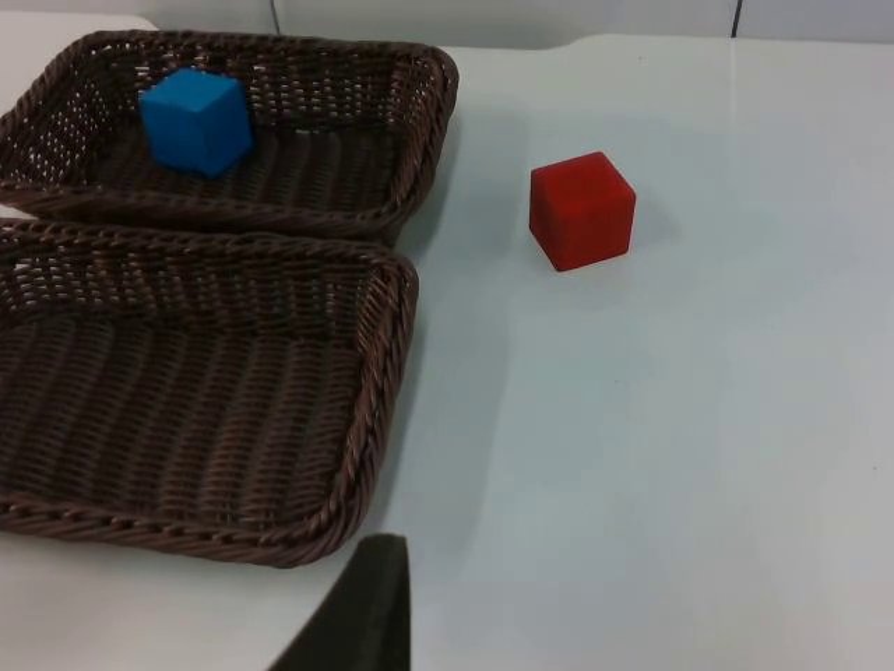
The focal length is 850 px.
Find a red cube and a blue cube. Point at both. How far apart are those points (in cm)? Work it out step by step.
Red cube: pixel (581, 199), depth ≈ 51.3 cm
Blue cube: pixel (193, 112), depth ≈ 55.7 cm
Gap across the image ≈ 25.4 cm
Depth gap = 55.7 − 51.3 = 4.4 cm
Straight-line distance = √(gap across the image² + depth gap²) = √(25.4² + 4.4²) = 25.8 cm
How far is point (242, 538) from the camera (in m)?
0.365
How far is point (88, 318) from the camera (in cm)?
51.8
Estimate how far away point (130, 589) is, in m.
0.417
